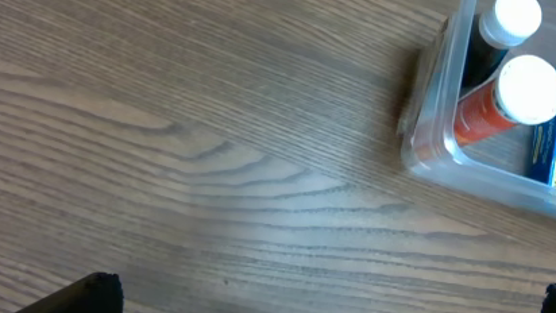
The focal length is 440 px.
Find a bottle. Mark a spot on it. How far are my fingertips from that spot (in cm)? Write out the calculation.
Where the fingertips would meet: at (325, 299), depth ≈ 9.5 cm
Bottle: at (518, 100), depth ≈ 20.6 cm
Forward = object depth − fingertip depth = 20.6 − 9.5 = 11.1 cm
Right of the fingertips ≈ 9.0 cm
Down from the fingertips ≈ -5.4 cm
Total distance = √(forward² + right² + down²) = √(11.1² + 9.0² + (-5.4)²) = 15.3 cm
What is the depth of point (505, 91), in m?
0.21
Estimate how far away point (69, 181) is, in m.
0.29
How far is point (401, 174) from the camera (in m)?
0.34
